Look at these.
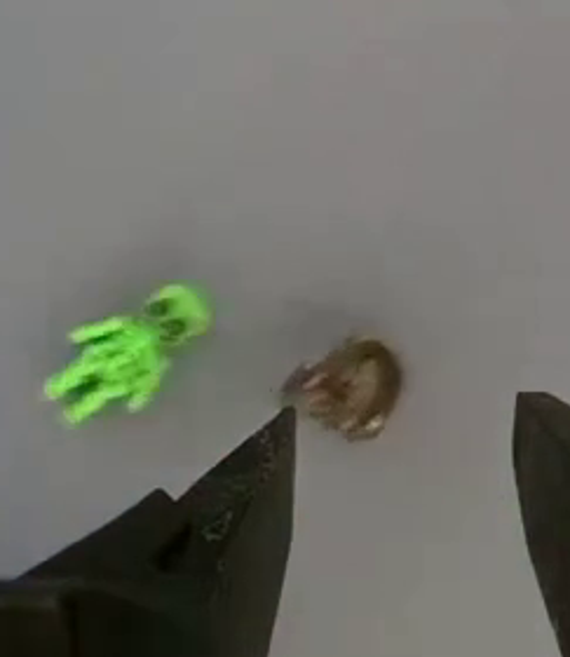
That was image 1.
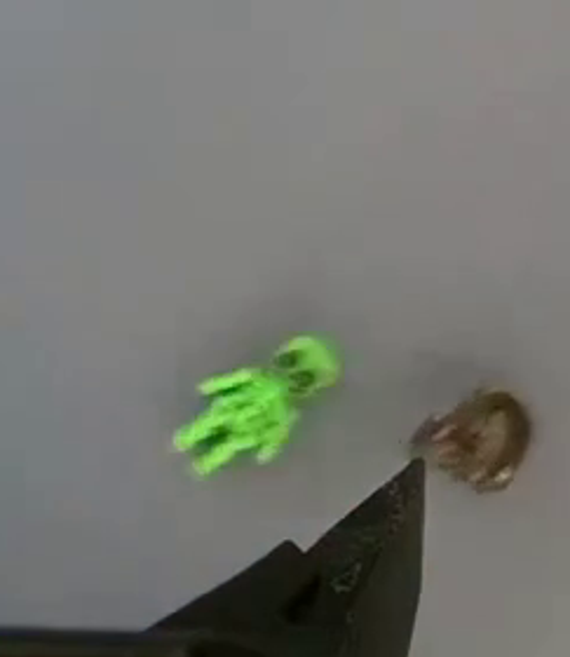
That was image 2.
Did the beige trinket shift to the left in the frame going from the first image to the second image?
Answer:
No
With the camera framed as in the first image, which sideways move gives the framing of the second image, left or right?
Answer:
Left
